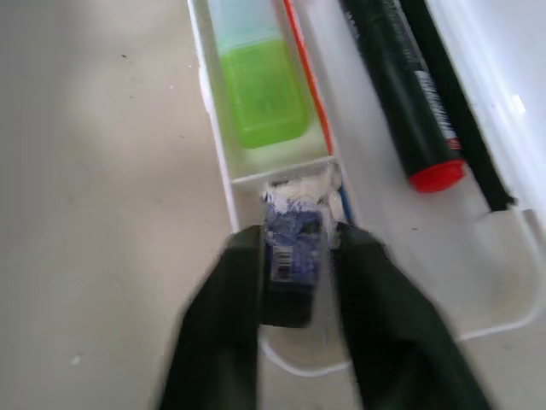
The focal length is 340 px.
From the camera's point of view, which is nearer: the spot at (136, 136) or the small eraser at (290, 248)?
The small eraser at (290, 248)
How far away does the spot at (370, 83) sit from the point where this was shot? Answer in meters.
0.130 meters
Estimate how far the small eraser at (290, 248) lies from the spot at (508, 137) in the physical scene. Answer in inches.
3.4 inches
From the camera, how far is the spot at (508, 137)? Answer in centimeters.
11.4 centimeters
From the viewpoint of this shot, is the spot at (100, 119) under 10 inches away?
Yes
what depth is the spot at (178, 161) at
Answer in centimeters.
13.4 centimeters
